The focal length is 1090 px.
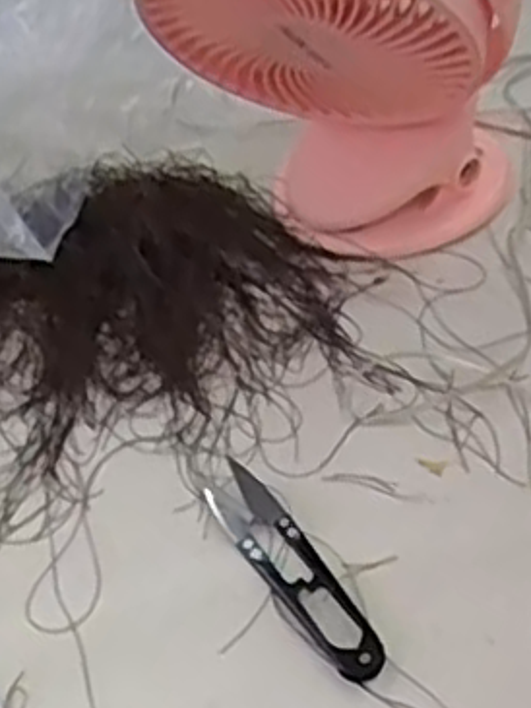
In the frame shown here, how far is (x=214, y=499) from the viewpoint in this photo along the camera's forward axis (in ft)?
1.366

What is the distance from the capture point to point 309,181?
0.519 m

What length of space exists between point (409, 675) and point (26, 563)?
0.148 metres

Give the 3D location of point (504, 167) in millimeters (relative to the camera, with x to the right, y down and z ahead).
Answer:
(115, -89, 525)

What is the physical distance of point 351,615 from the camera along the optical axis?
14.90 inches

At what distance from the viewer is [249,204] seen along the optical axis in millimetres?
518

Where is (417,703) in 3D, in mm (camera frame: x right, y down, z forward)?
(51, 117, 360)

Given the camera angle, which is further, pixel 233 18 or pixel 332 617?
pixel 233 18

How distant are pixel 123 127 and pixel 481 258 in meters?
0.193

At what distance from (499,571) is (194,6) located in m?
0.241

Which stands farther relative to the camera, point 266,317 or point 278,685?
point 266,317

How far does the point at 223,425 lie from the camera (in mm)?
445

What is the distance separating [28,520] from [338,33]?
0.219 metres

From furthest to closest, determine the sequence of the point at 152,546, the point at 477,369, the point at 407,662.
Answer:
the point at 477,369
the point at 152,546
the point at 407,662

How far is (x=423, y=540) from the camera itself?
40.0 centimetres

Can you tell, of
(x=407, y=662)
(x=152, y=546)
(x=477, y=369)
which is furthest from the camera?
(x=477, y=369)

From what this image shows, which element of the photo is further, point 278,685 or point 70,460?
point 70,460

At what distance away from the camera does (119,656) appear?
1.239 feet

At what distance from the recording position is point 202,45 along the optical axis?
45.1cm

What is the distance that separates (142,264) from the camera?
0.456 metres

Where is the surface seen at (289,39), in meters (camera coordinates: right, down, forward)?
(0.009, -0.121, 0.425)

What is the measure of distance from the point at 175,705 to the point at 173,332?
15.9cm

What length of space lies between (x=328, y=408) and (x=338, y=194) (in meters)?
0.121
